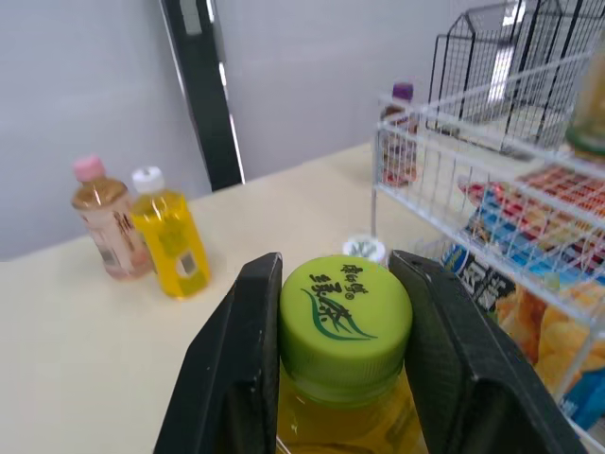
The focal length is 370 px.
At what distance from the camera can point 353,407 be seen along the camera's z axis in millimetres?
80

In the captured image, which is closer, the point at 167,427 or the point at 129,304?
the point at 167,427

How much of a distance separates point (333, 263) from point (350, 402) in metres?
0.031

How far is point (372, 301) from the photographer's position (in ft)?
0.267

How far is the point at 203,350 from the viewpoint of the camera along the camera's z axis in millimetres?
64

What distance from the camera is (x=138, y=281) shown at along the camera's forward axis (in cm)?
47.7

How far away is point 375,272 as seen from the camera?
0.089 m

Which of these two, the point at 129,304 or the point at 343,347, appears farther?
the point at 129,304

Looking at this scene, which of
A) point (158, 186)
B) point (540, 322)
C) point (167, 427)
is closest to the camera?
point (167, 427)

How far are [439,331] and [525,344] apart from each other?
0.266m

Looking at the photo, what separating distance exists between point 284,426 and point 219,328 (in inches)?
1.59

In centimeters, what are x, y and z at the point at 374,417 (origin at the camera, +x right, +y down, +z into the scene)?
(1.6, 4.4, 8.5)

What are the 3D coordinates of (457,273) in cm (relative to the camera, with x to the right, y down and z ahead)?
(13.5, 4.2, 33.1)

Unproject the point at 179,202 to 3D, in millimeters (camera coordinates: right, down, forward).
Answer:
(-134, -25, 397)

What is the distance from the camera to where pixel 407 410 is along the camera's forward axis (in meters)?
0.090

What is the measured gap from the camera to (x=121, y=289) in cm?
46.9

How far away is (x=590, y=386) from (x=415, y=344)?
0.873 ft

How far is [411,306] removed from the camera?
0.267 feet

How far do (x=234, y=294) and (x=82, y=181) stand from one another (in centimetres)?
41.9

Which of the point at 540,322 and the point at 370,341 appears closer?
the point at 370,341

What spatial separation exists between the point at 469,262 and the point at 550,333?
0.261 feet

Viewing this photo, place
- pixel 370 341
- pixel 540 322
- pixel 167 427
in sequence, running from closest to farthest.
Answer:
pixel 167 427 < pixel 370 341 < pixel 540 322

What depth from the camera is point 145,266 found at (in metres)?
0.476
